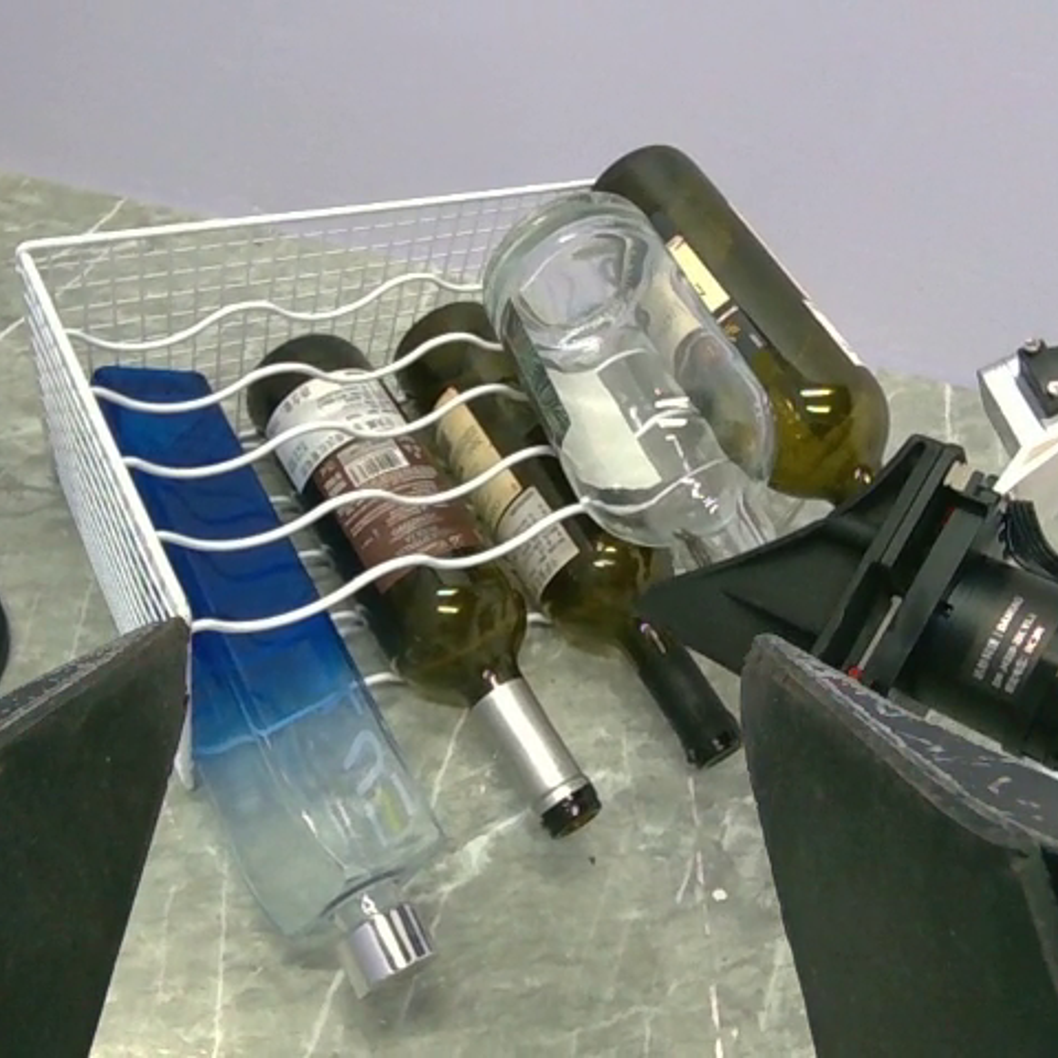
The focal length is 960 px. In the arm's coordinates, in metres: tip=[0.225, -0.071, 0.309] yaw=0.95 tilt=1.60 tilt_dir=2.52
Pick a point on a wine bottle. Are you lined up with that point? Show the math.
Wine bottle: at (818, 384)
Going straight down, the gripper lands: below the image
Error right in the image: about 0.198 m
Error up in the image: about 0.270 m
Image right, in the arm's axes = (cos(yaw), sin(yaw)) = (cos(0.95), sin(0.95)) = (0.582, 0.813)
Image up, in the arm's axes = (-sin(yaw), cos(yaw)) = (-0.813, 0.582)
Move = error right * image right + error up * image up = 0.198 * (0.582, 0.813) + 0.270 * (-0.813, 0.582) = (-0.104, 0.318) m
Target = tip + move = (0.225, -0.071) + (-0.104, 0.318) = (0.121, 0.247) m
Distance to move = sqrt((-0.104)^2 + 0.318^2) = 0.335 m
Lined up (within 0.02 m)? 0.335 >= 0.02, so no
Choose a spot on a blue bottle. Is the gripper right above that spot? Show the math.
Blue bottle: at (320, 799)
Going straight down, the gripper lands: below the image
Error right in the image: about -0.001 m
Error up in the image: about 0.078 m
Image right, in the arm's axes = (cos(yaw), sin(yaw)) = (cos(0.95), sin(0.95)) = (0.582, 0.813)
Image up, in the arm's axes = (-sin(yaw), cos(yaw)) = (-0.813, 0.582)
Move = error right * image right + error up * image up = -0.001 * (0.582, 0.813) + 0.078 * (-0.813, 0.582) = (-0.064, 0.045) m
Target = tip + move = (0.225, -0.071) + (-0.064, 0.045) = (0.161, -0.026) m
Distance to move = sqrt((-0.064)^2 + 0.045^2) = 0.078 m
Lined up (within 0.02 m)? 0.078 >= 0.02, so no
